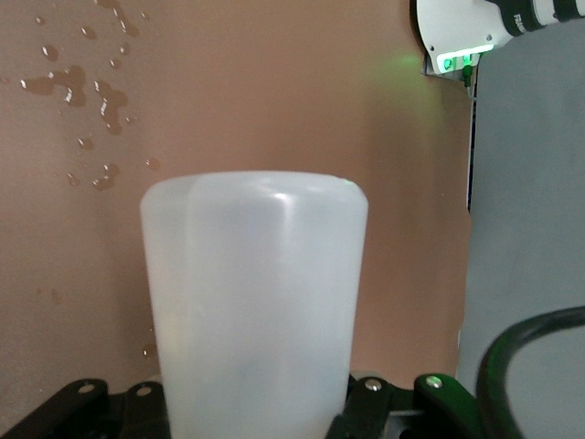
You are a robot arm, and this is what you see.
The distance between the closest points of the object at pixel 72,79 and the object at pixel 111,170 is 4.4 centimetres.
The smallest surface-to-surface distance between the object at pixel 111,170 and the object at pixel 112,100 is 2.3 centimetres.
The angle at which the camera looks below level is 47°.
